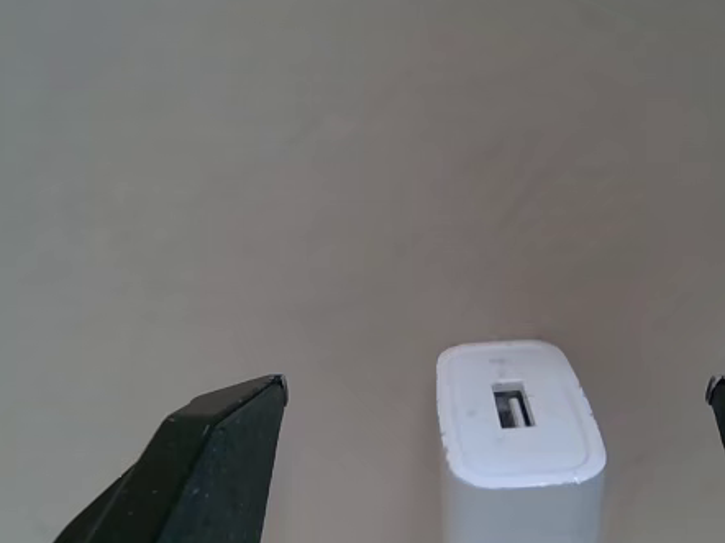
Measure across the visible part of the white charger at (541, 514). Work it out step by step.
Physical span: about 2.4 cm
Edges: (445, 518), (599, 512)
Apparent span = sqrt((599 - 445)^2 + (518 - 512)^2) = 154 px
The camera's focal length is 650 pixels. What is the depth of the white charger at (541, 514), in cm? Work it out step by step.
Distance = focal length * physical span / apparent span = 650 * 2.4 / 154 = 10.1 cm
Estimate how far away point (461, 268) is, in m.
0.12
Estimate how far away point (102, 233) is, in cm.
11.4
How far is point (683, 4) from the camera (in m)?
0.10
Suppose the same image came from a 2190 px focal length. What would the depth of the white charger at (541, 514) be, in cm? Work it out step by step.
Distance = focal length * physical span / apparent span = 2190 * 2.4 / 154 = 34.1 cm
